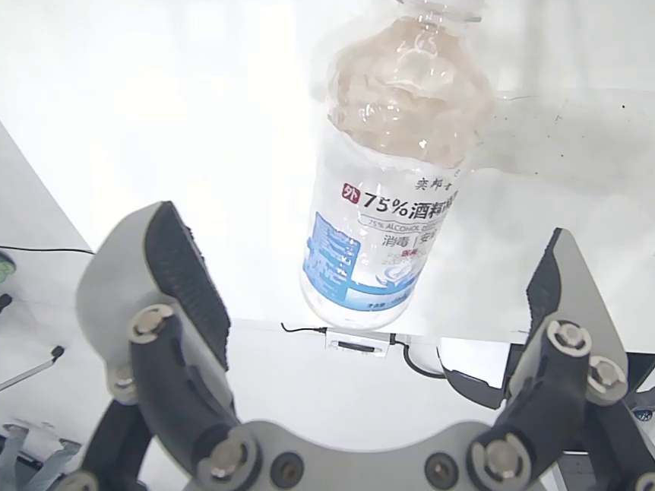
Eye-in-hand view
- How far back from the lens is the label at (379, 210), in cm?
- Roughly 14.1cm from the viewpoint.
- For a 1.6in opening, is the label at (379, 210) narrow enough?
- nope
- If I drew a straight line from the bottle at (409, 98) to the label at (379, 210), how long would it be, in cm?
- I'd say 4.3cm.
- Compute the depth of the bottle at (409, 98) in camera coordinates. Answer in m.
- Close to 0.126m.
